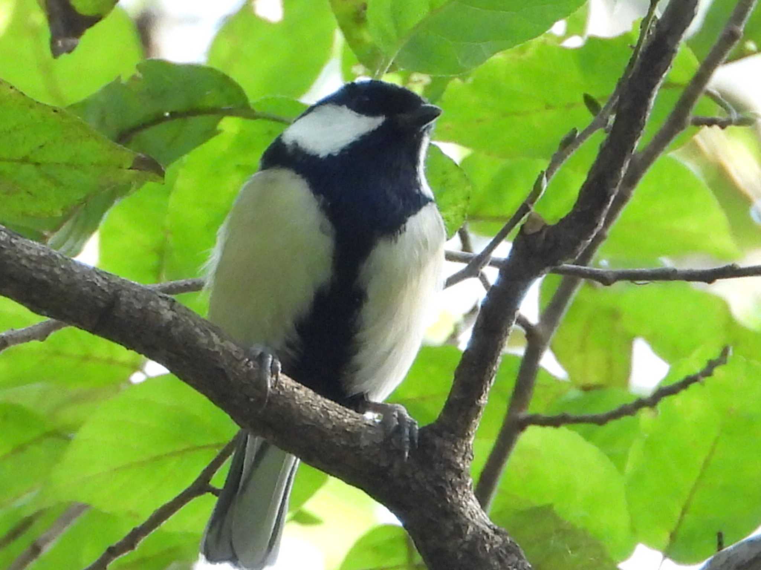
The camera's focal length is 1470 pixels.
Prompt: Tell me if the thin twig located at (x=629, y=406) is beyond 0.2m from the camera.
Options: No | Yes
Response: Yes

